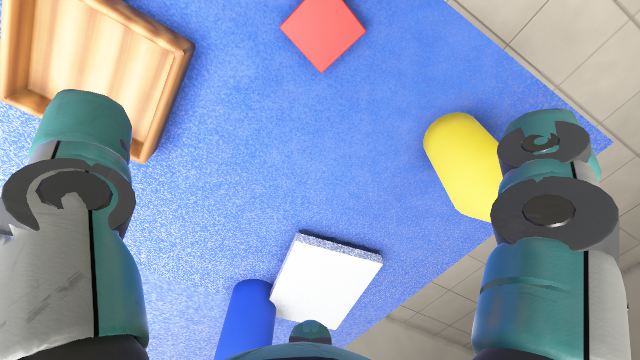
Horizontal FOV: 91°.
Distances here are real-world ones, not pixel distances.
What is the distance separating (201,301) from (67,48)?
2.129 ft

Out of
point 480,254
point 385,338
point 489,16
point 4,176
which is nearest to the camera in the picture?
point 4,176

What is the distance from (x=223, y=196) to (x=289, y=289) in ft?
0.904

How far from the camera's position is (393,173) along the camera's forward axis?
1.995 ft

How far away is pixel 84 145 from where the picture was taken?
0.078m

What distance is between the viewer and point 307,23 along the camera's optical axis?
0.441 meters

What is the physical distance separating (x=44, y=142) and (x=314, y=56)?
0.431m

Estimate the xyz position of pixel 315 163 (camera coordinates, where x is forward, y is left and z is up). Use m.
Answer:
(0.597, 0.009, 0.031)

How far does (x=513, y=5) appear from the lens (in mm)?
1126

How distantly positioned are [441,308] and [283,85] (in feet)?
7.043

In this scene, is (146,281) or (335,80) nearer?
(335,80)

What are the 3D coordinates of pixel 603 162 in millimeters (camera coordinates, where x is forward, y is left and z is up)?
(1491, -1341, 83)

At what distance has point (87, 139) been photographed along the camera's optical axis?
0.081m

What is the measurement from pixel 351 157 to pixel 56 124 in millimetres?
524

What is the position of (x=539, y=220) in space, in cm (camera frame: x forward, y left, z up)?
(6.8, -4.7, -0.9)

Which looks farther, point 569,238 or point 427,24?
point 427,24

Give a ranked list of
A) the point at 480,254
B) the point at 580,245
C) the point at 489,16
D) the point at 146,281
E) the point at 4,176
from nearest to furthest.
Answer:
the point at 580,245
the point at 4,176
the point at 146,281
the point at 489,16
the point at 480,254

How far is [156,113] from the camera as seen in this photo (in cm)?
48.5

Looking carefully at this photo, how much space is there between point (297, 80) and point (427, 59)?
0.205 m

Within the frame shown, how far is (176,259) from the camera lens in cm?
75.6

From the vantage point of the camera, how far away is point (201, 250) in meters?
0.737

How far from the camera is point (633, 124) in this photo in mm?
1379

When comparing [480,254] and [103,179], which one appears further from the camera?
[480,254]
